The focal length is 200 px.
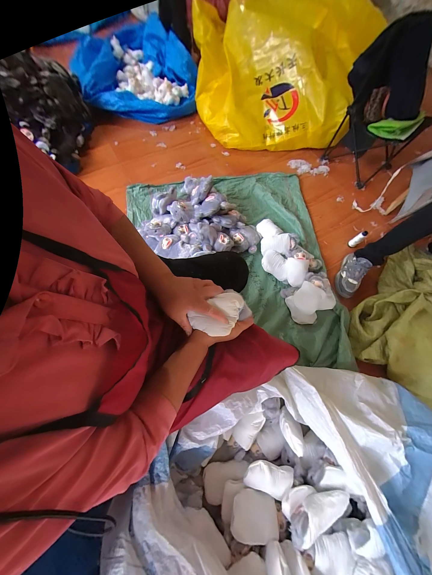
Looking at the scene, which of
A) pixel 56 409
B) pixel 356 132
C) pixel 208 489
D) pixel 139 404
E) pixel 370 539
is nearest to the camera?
pixel 56 409

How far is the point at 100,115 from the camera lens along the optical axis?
3.908ft

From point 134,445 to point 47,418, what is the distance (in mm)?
154

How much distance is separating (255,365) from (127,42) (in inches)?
83.22

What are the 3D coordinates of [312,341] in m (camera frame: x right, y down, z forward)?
(0.421, 0.235, 0.877)

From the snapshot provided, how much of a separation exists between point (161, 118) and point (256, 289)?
122.7cm

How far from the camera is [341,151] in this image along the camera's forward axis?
1.24 m

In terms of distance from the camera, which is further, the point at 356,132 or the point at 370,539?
the point at 356,132

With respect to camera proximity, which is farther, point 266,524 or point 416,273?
point 416,273

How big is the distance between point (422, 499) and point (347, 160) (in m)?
1.55

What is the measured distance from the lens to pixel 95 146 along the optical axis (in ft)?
3.80

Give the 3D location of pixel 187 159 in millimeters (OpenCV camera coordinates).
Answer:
(-174, -790, 1247)

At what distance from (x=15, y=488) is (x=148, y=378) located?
0.737ft

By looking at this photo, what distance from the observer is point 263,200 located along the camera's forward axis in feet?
3.78

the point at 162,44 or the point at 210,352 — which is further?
the point at 162,44

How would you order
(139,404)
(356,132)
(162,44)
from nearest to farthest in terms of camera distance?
(139,404), (356,132), (162,44)

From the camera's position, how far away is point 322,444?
68.1cm

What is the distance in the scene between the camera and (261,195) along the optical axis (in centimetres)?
115.5

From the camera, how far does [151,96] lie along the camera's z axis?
1.32 meters

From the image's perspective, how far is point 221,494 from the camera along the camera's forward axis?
64.9cm

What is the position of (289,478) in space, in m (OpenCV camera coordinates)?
(0.224, 0.582, 0.614)

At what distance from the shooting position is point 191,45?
4.186ft

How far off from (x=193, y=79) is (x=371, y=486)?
2042 millimetres
